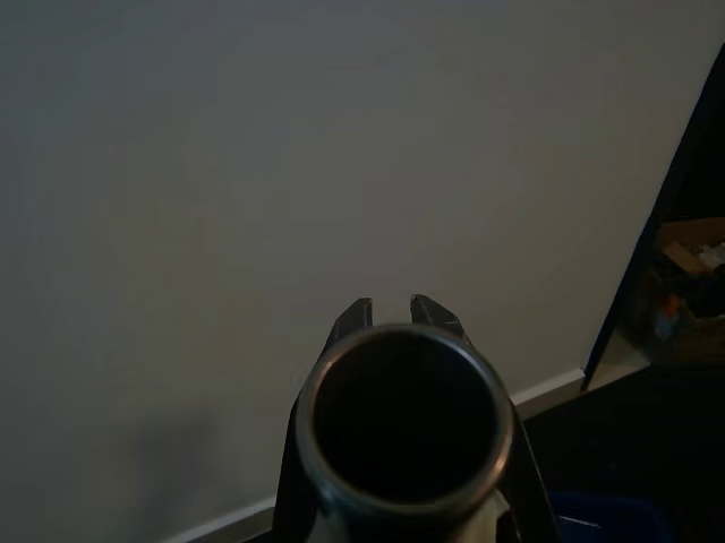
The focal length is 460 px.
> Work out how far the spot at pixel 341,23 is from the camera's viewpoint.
The camera is 330 mm from the spot at pixel 341,23.
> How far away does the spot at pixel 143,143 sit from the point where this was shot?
Roughly 338 mm from the viewpoint.
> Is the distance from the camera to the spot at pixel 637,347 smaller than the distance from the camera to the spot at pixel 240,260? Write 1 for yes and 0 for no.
0
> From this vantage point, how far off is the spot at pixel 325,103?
363 mm, roughly.
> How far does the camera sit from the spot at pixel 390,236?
I'd estimate 471 mm.
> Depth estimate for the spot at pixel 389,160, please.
It's roughly 415 mm from the lens.
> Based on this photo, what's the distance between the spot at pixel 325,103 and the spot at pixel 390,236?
157 mm
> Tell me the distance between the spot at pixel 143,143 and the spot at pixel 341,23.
roughly 171 mm
